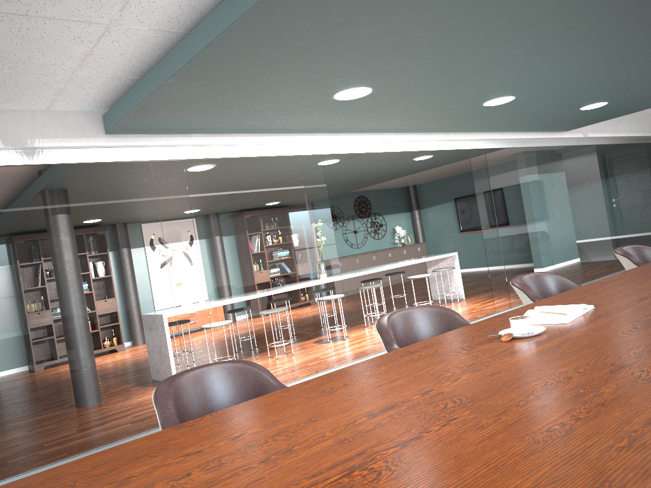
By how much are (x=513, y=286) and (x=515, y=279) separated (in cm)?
7

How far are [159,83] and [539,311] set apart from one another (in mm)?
2107

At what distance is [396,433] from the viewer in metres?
1.11

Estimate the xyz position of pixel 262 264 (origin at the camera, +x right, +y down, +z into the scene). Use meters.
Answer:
(-0.48, 0.16, 4.35)

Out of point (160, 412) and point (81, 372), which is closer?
point (160, 412)

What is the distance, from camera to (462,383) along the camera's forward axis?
4.54ft

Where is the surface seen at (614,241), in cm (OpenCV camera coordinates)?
(401, -3, 783)

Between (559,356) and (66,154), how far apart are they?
3165mm

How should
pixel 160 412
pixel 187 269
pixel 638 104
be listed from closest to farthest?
pixel 160 412, pixel 187 269, pixel 638 104

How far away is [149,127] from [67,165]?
56 cm

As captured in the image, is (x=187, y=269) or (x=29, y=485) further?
(x=187, y=269)

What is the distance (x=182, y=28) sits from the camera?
8.50 feet

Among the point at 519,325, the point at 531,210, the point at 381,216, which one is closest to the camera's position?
the point at 519,325

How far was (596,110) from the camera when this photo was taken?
232 inches

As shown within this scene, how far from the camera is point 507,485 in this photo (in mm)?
820

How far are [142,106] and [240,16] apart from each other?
1171mm

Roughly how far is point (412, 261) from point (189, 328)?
14.5ft

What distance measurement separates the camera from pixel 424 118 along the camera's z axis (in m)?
4.79

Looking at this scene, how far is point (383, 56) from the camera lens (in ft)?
9.75

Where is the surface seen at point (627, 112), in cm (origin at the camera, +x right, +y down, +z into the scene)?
(338, -148, 632)

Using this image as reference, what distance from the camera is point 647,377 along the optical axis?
1197 millimetres

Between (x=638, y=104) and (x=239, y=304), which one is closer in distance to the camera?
(x=239, y=304)

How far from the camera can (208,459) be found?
1139 millimetres
